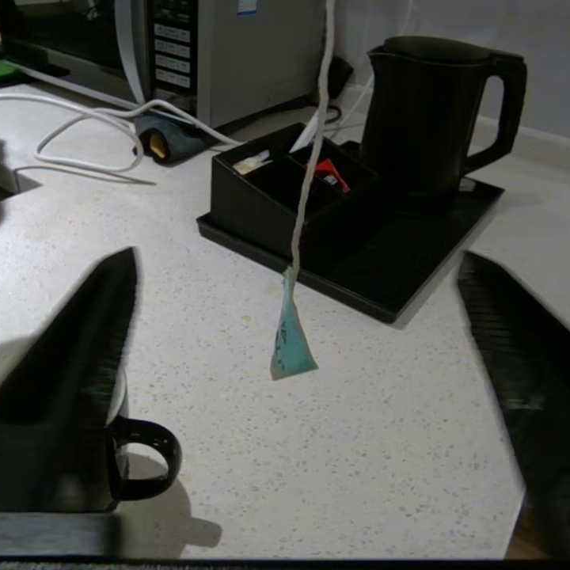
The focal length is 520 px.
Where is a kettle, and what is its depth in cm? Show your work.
Pixel: (422, 111)
Edges: (432, 197), (450, 40)
Apparent span = √((450 - 432)² + (197 - 40)²) = 158 px
True span ≈ 17.3 cm
Depth = focal length × true span / apparent span = 520 × 17.3 / 158 = 56.9 cm
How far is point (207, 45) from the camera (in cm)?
68.2
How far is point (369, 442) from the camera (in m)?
0.36
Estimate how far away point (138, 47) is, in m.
0.72
